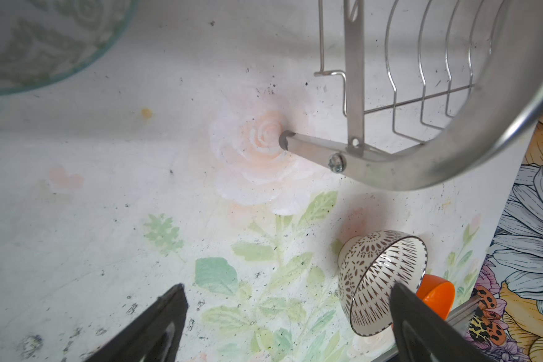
Bucketing x into two bins where bin 0 is the right half, which does the part of the grey-green bowl at (x=48, y=42) fall in, column 0 or column 1? Return JSON.
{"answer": "column 1"}
To get the black-and-white lattice bowl at (x=379, y=279) more centred, should the arm rotate the camera a bit right? Return JSON.
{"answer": "yes"}
